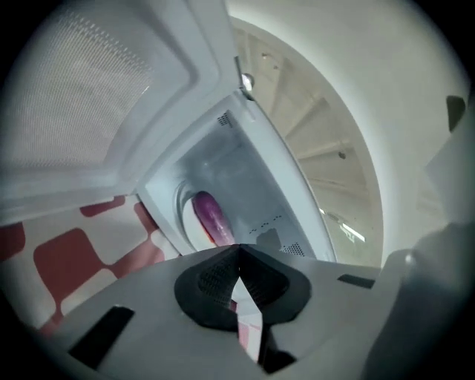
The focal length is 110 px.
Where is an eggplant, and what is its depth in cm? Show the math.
Pixel: (208, 211)
Opposite edges: (202, 225), (223, 213)
Apparent size = √((223 - 202)² + (225 - 213)²) = 24 px
Physical size ≈ 4.8 cm
Depth = focal length × physical size / apparent size = 110 × 4.8 / 24 = 22.0 cm
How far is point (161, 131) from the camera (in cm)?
10.0
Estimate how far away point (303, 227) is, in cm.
14.3
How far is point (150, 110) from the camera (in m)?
0.070
